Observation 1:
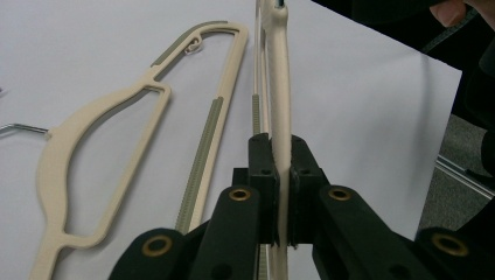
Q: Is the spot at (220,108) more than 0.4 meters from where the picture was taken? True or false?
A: false
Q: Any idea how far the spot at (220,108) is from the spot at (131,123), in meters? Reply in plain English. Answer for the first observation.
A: About 0.081 meters, straight-line.
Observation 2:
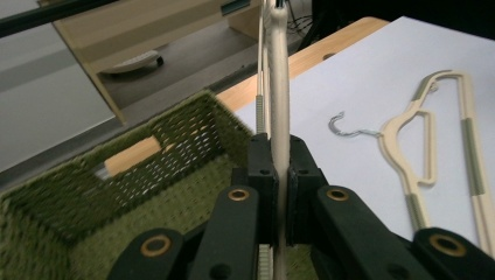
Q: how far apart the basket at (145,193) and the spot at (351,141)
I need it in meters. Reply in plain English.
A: Just about 0.331 meters.
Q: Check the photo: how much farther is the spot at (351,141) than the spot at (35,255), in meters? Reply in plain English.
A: 0.146 meters more distance.
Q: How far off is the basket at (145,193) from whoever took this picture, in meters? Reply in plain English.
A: It's roughly 0.374 meters from the lens.
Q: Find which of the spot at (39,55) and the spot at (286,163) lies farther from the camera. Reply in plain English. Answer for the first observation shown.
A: That's the spot at (39,55).
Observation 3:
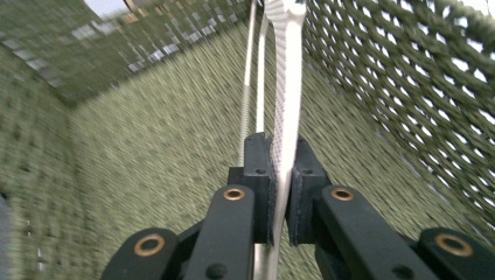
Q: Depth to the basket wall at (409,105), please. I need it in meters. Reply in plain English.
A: Looks like 0.175 meters.
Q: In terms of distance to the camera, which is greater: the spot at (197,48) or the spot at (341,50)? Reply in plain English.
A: The spot at (197,48), I'd say.
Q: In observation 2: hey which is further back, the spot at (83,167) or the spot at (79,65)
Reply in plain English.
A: the spot at (79,65)
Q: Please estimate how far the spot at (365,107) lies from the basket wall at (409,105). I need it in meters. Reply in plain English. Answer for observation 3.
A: roughly 0.046 meters
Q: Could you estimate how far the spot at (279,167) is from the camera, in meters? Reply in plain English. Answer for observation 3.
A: The camera is 0.084 meters from the spot at (279,167).
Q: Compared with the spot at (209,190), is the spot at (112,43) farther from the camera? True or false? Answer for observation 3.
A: true
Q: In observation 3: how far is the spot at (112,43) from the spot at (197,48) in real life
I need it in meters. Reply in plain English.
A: About 0.090 meters apart.
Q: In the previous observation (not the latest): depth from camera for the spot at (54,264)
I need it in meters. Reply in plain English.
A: Depth: 0.284 meters.
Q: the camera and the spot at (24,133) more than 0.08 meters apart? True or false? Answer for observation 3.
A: true
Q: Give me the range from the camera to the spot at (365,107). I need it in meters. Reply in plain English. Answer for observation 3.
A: 0.219 meters from the camera.
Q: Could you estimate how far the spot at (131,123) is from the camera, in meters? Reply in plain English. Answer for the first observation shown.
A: I'd say 0.224 meters.
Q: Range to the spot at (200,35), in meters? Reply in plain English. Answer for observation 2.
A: Its depth is about 2.145 meters.
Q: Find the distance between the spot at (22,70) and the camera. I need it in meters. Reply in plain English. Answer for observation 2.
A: Estimated at 1.048 meters.
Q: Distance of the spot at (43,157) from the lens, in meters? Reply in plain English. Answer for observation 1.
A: The depth is 0.193 meters.
